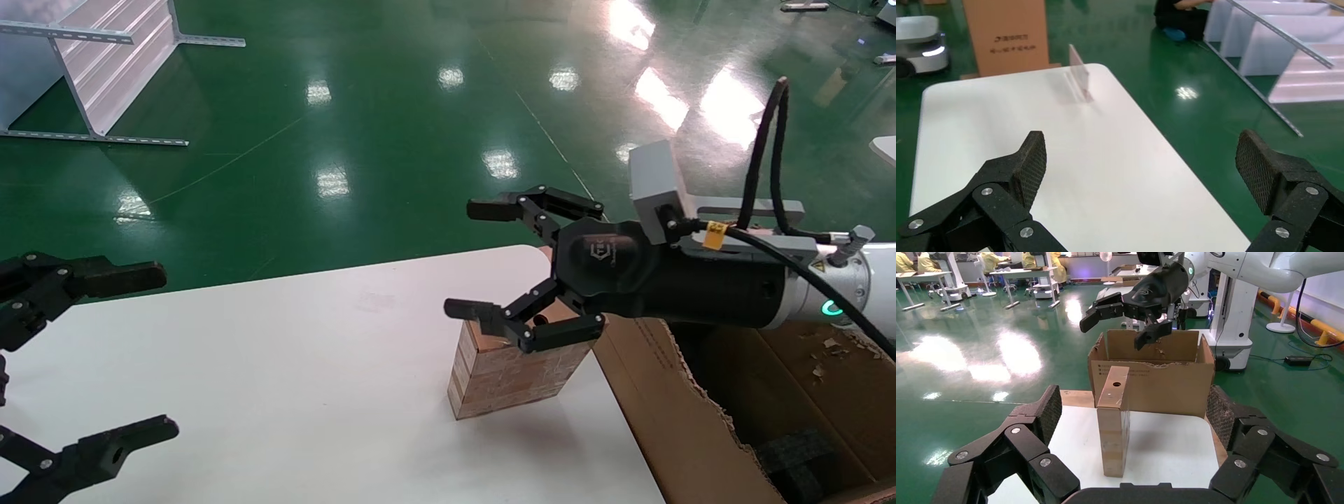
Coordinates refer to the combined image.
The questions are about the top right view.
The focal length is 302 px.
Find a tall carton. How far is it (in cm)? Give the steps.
Position in the image: (1004, 14)
Edges: (966, 17), (1045, 5)
Size in the image = √((1045 - 966)² + (17 - 5)²) = 80 px
True size ≈ 39.3 cm
Depth = focal length × true size / size in the image = 302 × 39.3 / 80 = 148.4 cm
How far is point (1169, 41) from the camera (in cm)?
275.2
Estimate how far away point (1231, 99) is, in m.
2.074
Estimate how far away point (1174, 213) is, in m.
0.594
